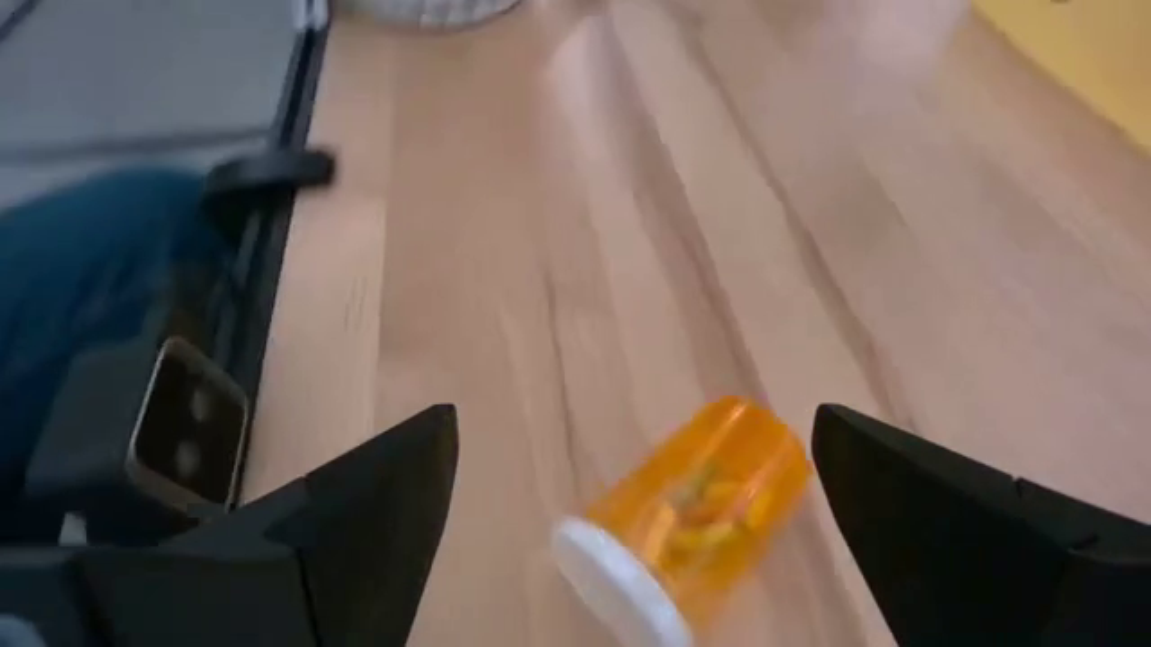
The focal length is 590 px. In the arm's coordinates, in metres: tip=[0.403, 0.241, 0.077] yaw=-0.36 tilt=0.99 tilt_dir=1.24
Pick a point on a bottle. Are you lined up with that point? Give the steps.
Bottle: pixel (682, 513)
Going straight down, the gripper lands at: (628, 506)
Gap right in the image ≈ 0.013 m
Gap up in the image ≈ -0.001 m
Image right, in the arm's axes = (cos(yaw), sin(yaw)) = (cos(-0.36), sin(-0.36)) = (0.936, -0.352)
Image up, in the arm's axes = (-sin(yaw), cos(yaw)) = (0.352, 0.936)
Move = gap right × image right + gap up × image up = 0.013 × (0.936, -0.352) + (-0.001) × (0.352, 0.936) = (0.012, -0.006) m
New position = tip + move = (0.403, 0.241) + (0.012, -0.006) = (0.415, 0.235) m
Length of the move = √(0.012² + (-0.006)²) = 0.013 m
Lined up (within 0.02 m)? 0.013 < 0.02, so yes
